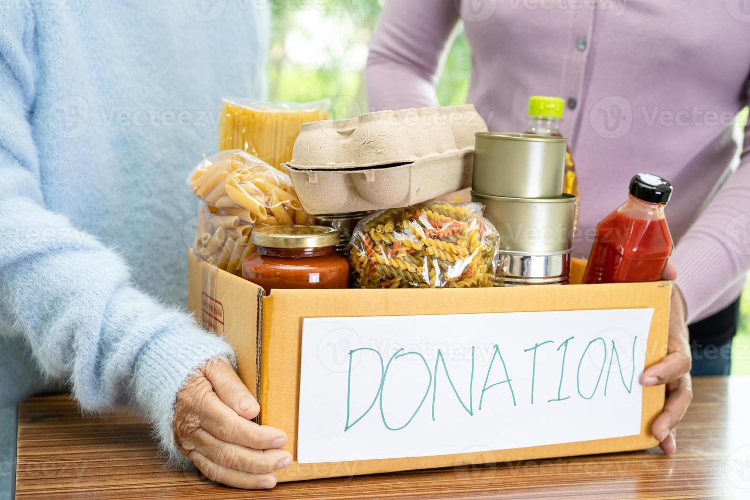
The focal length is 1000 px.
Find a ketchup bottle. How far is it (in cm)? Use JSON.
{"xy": [633, 236], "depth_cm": 82.0}
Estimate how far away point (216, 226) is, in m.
0.84
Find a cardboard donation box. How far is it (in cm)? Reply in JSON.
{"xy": [444, 369], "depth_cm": 77.4}
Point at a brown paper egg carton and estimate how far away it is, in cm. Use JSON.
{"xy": [384, 158], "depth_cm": 74.1}
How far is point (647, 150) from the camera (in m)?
1.04
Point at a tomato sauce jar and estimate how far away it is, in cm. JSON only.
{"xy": [295, 258], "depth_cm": 76.2}
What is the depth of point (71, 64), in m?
0.88
